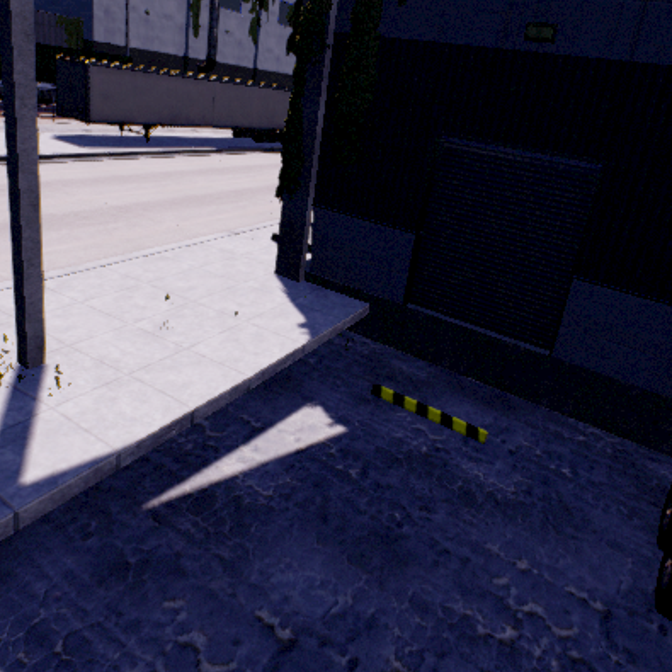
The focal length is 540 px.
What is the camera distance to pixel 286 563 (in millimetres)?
6254

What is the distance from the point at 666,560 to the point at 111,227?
1417cm

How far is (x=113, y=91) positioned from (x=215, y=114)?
6.67m

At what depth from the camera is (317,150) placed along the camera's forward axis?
11.0 m

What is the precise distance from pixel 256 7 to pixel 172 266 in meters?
56.0

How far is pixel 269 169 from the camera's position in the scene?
27.6 m

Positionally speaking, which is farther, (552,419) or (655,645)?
(552,419)

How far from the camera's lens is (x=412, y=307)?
36.2 ft

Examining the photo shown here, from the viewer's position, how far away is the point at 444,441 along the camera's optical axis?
9.07 meters

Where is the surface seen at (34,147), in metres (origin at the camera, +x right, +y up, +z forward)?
(-3.66, 2.33, 6.58)

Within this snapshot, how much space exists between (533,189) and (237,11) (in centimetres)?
5691

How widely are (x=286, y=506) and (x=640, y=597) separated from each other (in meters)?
4.29

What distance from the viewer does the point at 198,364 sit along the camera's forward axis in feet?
27.5

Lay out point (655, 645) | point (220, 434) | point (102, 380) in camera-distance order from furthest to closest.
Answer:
point (220, 434)
point (102, 380)
point (655, 645)

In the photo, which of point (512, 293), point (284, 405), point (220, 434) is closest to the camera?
point (220, 434)

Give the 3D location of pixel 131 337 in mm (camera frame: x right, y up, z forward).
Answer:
(-3225, 27, 8874)

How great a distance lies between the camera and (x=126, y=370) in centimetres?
800

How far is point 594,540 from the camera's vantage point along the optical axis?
7.41 m

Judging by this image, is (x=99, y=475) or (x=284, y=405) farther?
(x=284, y=405)

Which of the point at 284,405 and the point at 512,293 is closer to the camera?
the point at 284,405

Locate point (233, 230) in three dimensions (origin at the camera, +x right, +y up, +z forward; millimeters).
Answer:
(-2844, 3024, 15164)

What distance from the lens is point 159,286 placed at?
35.7ft

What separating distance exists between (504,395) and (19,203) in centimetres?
892
